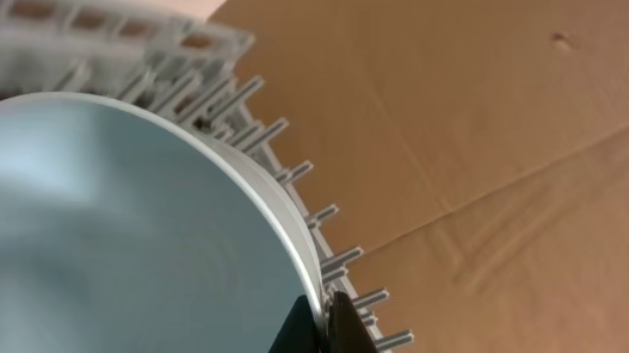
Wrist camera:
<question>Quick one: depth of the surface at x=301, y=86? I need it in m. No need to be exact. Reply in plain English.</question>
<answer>The surface at x=301, y=86 is at a depth of 0.52 m.</answer>
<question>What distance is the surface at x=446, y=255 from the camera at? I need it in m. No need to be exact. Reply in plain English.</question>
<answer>Along the camera's viewing axis, the surface at x=446, y=255 is 0.48 m out.</answer>
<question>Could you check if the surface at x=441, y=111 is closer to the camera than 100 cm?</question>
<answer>yes</answer>
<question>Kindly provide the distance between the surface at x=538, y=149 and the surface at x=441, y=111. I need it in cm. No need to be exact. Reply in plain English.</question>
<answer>In the real scene, the surface at x=538, y=149 and the surface at x=441, y=111 are separated by 11 cm, point to point.</answer>
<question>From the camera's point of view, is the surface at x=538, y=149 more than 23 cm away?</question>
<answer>yes</answer>
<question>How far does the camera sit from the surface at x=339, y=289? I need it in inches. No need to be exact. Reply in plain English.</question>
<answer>The estimated depth of the surface at x=339, y=289 from the camera is 19 in.</answer>
